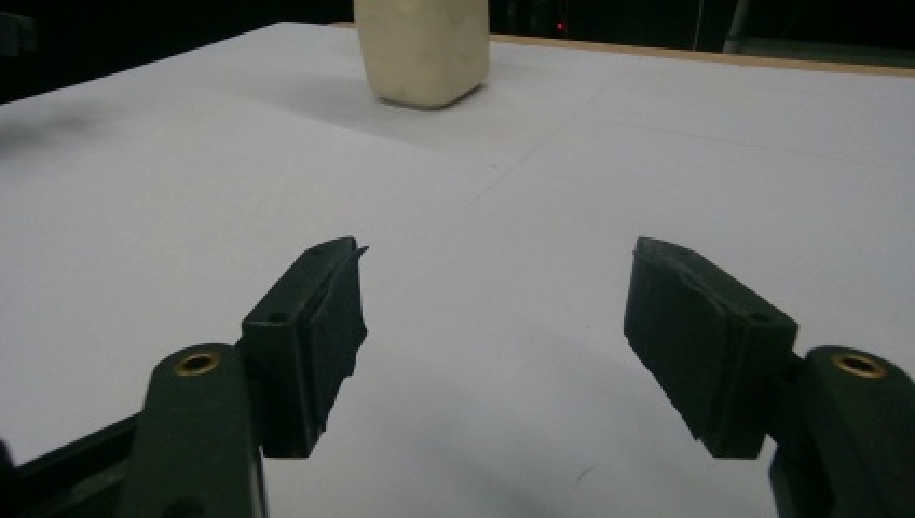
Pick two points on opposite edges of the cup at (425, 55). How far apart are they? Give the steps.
Real size ≈ 9.4 cm
Endpoints: (363, 55), (488, 55)
Size in pixels = 488 - 363 = 125 px
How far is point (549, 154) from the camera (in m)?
0.280
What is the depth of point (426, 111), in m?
0.350
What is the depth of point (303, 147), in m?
0.318
